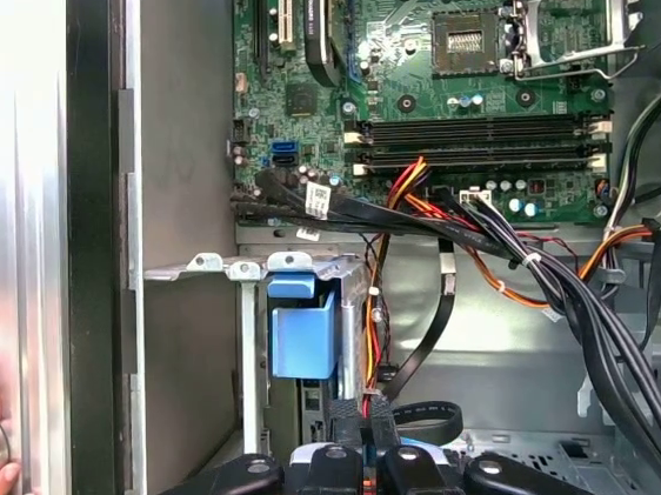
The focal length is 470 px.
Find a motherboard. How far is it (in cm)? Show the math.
Location: (379, 48)
Opposite edges: (235, 81), (607, 81)
Span in pixels = 607 - 235 = 372 px
Actual span: about 24.1 cm
Distance = focal length * actual span / span in pixels = 470 * 24.1 / 372 = 30.4 cm
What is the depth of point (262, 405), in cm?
18.5
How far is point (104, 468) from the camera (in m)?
0.171
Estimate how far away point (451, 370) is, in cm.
32.0
